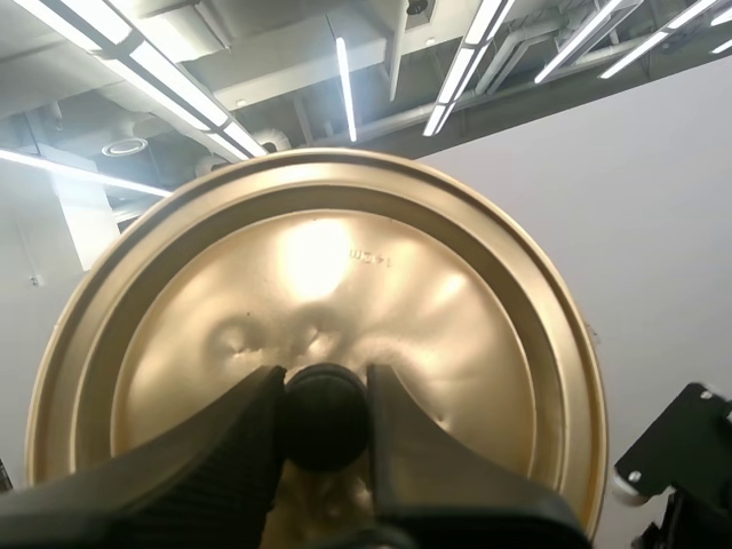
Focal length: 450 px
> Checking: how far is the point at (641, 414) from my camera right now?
0.5 m.
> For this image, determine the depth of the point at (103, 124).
3.3 m.
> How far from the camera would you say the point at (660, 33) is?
4.5 m.
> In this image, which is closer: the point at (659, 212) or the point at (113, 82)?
The point at (659, 212).
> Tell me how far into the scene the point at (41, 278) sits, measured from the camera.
3.8 m.
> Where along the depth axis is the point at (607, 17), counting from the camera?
3.7 m.
